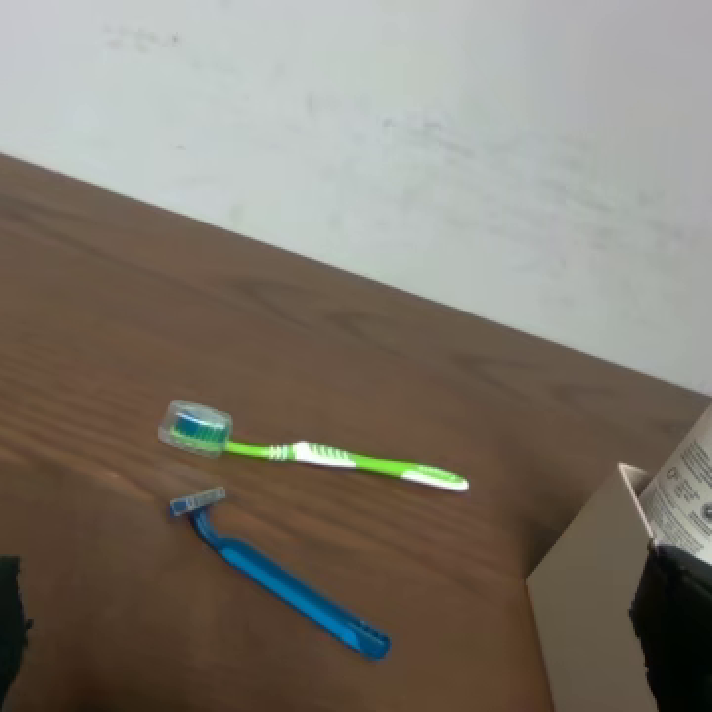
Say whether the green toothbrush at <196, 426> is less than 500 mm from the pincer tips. yes
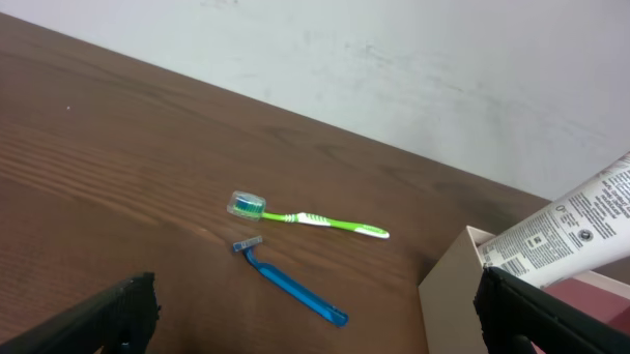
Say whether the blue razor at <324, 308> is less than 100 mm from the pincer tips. no
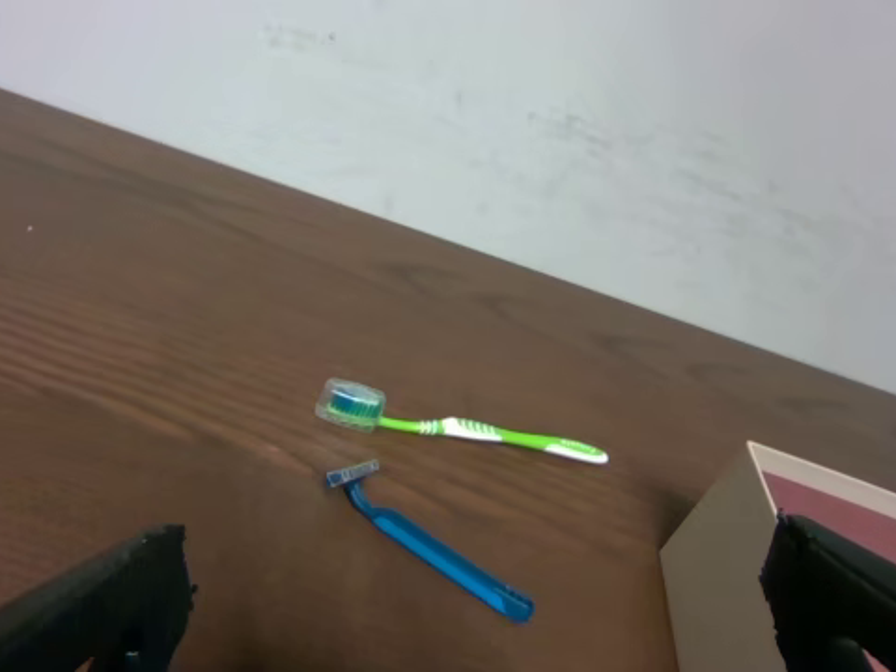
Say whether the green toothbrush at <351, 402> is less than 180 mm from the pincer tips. no
